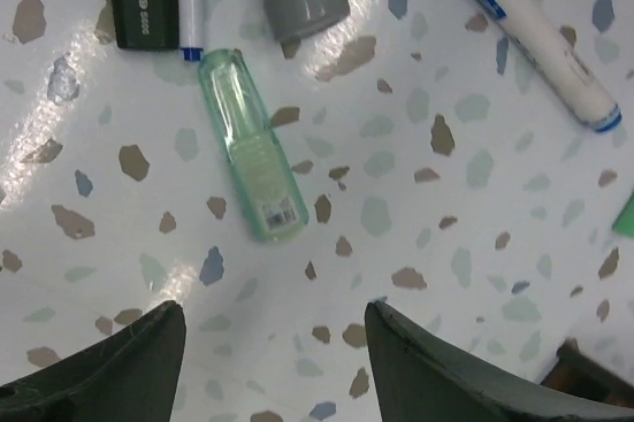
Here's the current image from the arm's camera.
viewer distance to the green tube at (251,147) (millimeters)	195
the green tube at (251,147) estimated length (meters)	0.08
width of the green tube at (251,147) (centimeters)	2
